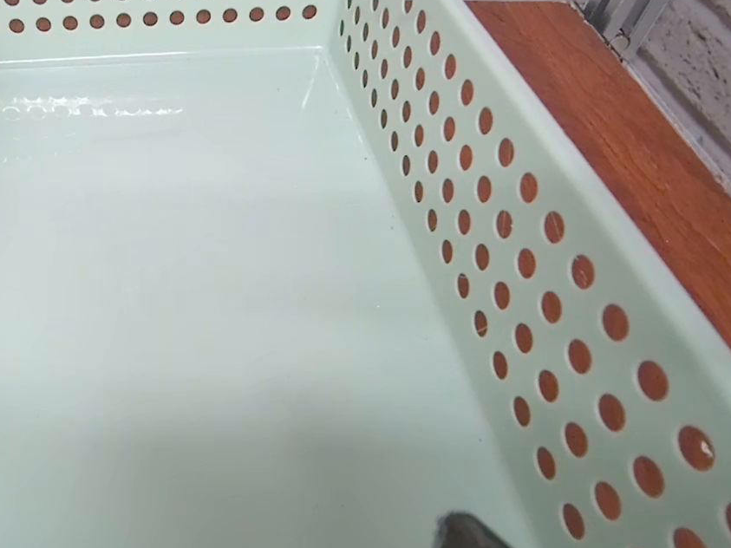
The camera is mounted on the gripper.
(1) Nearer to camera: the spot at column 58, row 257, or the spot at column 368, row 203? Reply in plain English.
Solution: The spot at column 58, row 257 is closer to the camera.
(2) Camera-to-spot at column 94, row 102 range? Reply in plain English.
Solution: Maybe 28.3cm.
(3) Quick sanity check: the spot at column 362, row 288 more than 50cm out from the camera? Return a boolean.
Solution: False
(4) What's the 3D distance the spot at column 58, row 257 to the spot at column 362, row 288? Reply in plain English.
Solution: Looks like 12.6cm.
